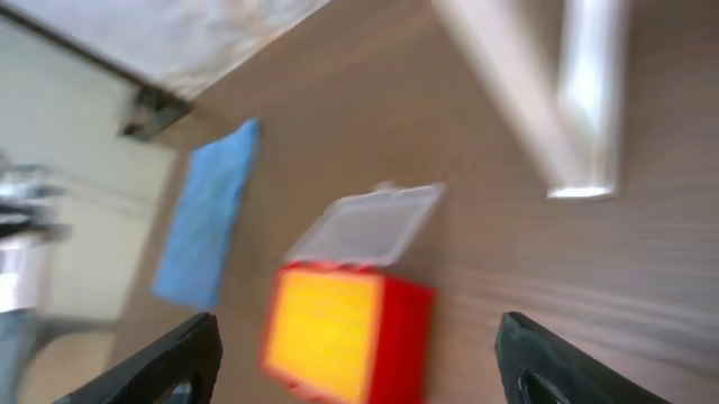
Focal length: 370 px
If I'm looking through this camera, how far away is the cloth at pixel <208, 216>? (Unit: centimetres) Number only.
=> 64.9
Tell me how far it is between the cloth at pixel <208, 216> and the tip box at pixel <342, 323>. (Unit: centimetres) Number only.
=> 47.8
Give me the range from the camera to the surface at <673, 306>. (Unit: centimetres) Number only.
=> 17.4
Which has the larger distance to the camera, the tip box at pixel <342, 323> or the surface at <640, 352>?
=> tip box at pixel <342, 323>
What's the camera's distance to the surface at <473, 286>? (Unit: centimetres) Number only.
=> 25.1
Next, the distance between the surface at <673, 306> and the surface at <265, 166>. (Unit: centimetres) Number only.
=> 48.2
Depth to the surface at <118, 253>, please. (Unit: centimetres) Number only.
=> 158.4
